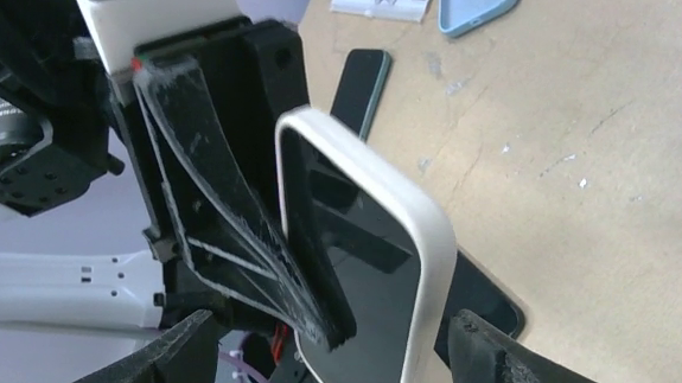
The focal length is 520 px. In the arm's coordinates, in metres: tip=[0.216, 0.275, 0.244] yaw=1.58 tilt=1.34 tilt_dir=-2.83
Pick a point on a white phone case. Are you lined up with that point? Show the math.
White phone case: pixel (397, 193)
Spot straight below the gripper: (397, 328)
Gap right in the image ~ 0.027 m
Gap up in the image ~ 0.030 m
Image right, in the arm's axes = (cos(yaw), sin(yaw)) = (cos(1.58), sin(1.58)) = (-0.009, 1.000)
Image up, in the arm's axes = (-sin(yaw), cos(yaw)) = (-1.000, -0.009)
Move = gap right * image right + gap up * image up = 0.027 * (-0.009, 1.000) + 0.030 * (-1.000, -0.009) = (-0.030, 0.027) m
Target = tip + move = (0.216, 0.275) + (-0.030, 0.027) = (0.186, 0.302) m
Length of the move = sqrt((-0.030)**2 + 0.027**2) = 0.040 m
Lined up (within 0.02 m)? 0.040 >= 0.02, so no
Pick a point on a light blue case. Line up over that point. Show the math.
Light blue case: pixel (475, 0)
Spot straight below the gripper: (397, 328)
Gap right in the image ~ -0.087 m, ignoring height (the point only appears right of the landing spot because of the viewpoint)
Gap up in the image ~ 0.309 m
Image right, in the arm's axes = (cos(yaw), sin(yaw)) = (cos(1.58), sin(1.58)) = (-0.009, 1.000)
Image up, in the arm's axes = (-sin(yaw), cos(yaw)) = (-1.000, -0.009)
Move = gap right * image right + gap up * image up = -0.087 * (-0.009, 1.000) + 0.309 * (-1.000, -0.009) = (-0.308, -0.090) m
Target = tip + move = (0.216, 0.275) + (-0.308, -0.090) = (-0.092, 0.185) m
Length of the move = sqrt((-0.308)**2 + (-0.090)**2) = 0.321 m
Lined up before the move (within 0.02 m)? 0.321 >= 0.02, so no
